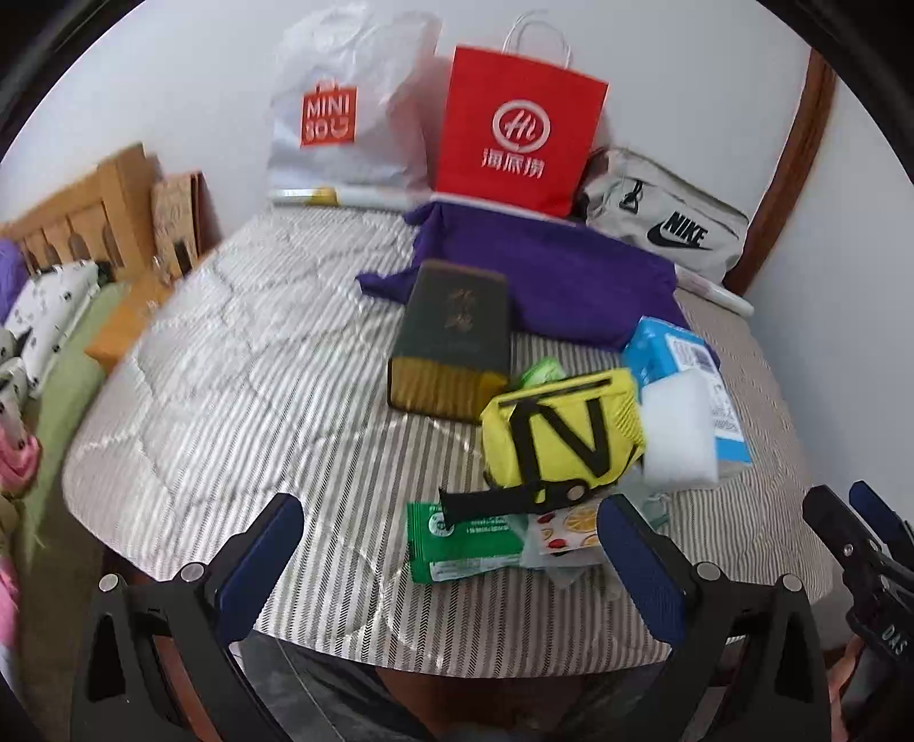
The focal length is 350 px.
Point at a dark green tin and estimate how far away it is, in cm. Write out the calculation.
Position in the image: (455, 334)
Endpoints: (399, 331), (511, 357)
Size in the image = sqrt((511 - 399)**2 + (357 - 331)**2) = 115 px
Actual size ~ 7.7 cm
Distance = focal length * actual size / size in the image = 350 * 7.7 / 115 = 23.4 cm
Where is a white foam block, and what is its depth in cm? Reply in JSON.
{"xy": [680, 428], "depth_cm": 20.4}
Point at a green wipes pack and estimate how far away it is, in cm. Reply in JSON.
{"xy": [463, 540], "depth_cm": 21.0}
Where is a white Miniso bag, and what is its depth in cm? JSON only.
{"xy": [349, 109], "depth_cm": 34.1}
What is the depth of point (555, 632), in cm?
18.3
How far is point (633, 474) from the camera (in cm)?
21.6
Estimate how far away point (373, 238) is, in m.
0.416
